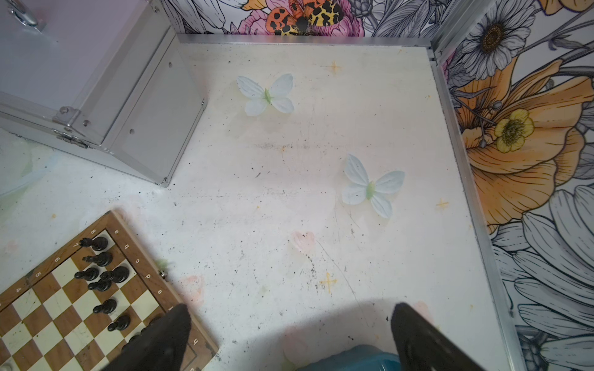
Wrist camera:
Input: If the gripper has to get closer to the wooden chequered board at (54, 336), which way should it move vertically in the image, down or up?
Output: Down
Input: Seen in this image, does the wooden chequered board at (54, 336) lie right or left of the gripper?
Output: Left
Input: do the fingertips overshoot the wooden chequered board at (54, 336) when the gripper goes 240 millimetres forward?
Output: Yes
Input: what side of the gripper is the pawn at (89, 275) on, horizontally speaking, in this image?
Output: Left
